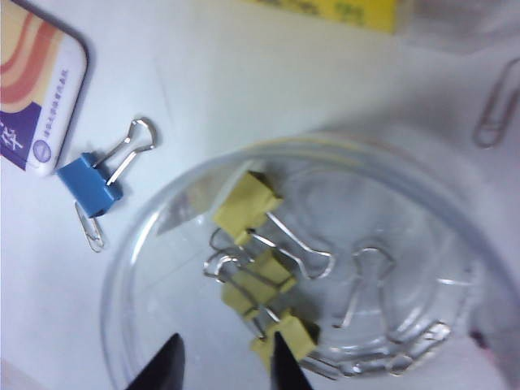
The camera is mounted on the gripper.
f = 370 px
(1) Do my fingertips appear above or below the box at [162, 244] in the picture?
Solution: below
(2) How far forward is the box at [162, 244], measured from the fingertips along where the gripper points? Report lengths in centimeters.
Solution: 7
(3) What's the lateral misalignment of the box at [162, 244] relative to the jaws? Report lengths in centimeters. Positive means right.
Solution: -4
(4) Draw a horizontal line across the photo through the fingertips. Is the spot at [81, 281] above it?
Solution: yes
